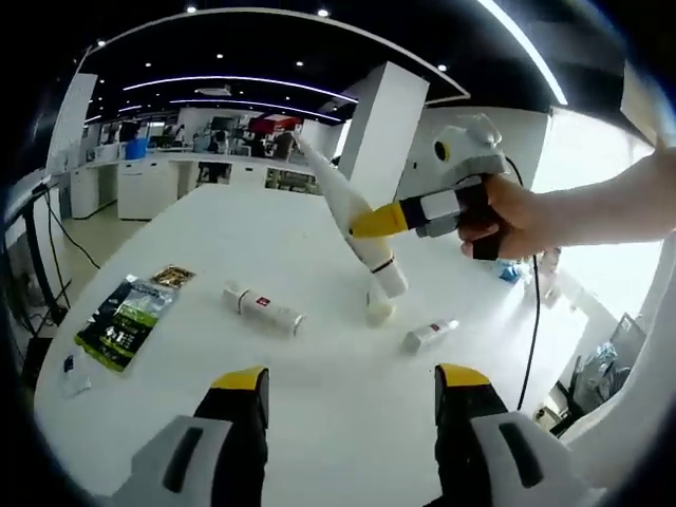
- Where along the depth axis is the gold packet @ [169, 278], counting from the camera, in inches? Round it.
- Approximately 11in.
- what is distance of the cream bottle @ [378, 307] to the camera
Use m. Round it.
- About 0.33m from the camera.
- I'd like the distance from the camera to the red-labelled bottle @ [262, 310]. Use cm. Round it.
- I'd say 26cm.
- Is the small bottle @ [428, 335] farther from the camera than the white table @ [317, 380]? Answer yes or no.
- Yes
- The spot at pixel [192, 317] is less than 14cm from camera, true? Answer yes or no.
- No
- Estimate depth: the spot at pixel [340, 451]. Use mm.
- It's roughly 148mm from the lens.
